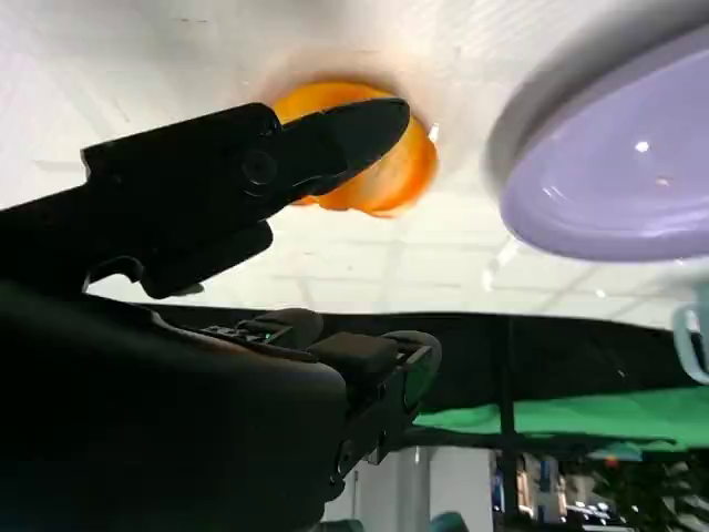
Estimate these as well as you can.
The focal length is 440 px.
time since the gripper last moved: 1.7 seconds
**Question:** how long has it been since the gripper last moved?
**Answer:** 1.7 seconds

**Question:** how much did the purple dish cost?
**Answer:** can't tell from the photo

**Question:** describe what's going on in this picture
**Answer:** a black gripper is reaching over a shiny white surface, with one finger in front of a bright orange object. a light purple dish sits on the right, with part of a pale blue handled item at the edge. past the dark edge of the surface there's some green material and a blurry, cluttered room.

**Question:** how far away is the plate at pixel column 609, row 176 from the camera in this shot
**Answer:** 9.9 inches

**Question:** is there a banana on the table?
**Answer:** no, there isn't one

